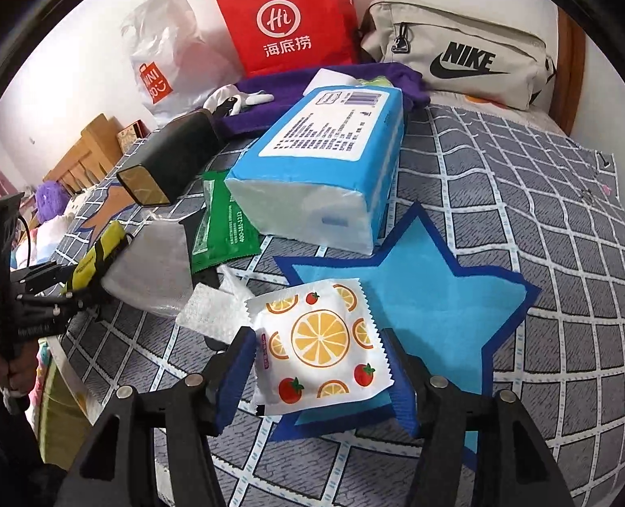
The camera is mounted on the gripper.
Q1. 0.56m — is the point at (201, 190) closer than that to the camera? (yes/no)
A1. yes

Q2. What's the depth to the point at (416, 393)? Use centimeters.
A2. 6.5cm

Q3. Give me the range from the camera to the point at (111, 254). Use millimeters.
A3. 165mm

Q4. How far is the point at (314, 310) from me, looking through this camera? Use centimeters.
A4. 11.8cm

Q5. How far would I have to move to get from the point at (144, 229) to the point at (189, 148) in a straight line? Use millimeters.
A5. 105mm

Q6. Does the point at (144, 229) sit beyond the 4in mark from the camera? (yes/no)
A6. yes

